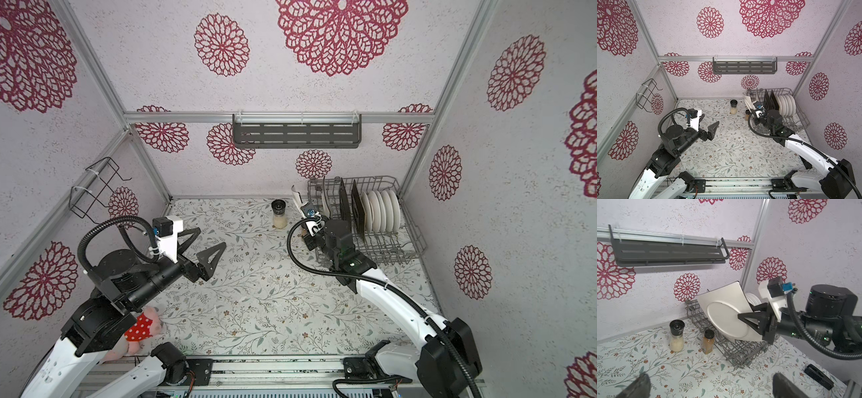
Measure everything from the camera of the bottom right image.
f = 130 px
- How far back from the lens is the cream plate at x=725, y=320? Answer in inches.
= 16.8
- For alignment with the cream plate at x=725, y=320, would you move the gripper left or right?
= right
